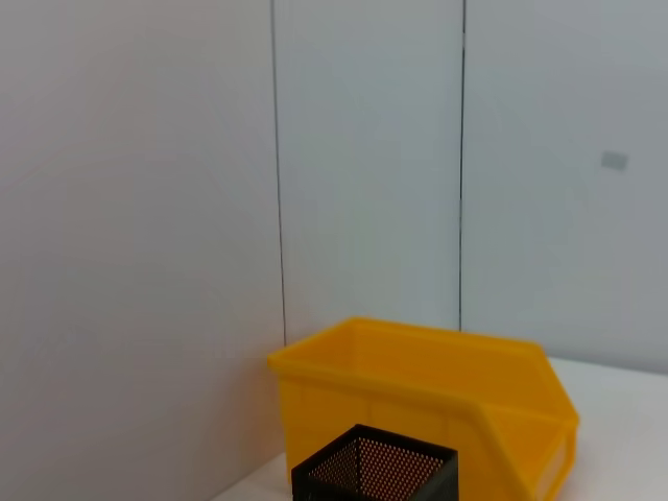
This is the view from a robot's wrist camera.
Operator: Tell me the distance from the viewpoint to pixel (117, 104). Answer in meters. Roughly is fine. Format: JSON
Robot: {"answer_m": 0.42}
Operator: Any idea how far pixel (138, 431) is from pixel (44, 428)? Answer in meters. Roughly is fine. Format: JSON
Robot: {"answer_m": 0.08}
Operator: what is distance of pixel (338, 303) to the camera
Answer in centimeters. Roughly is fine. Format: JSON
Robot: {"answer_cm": 67}
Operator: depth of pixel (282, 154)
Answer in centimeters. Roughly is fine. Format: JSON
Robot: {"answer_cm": 57}
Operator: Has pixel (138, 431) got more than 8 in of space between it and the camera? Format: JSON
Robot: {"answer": true}
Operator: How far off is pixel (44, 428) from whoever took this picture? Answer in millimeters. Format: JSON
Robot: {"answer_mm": 402}
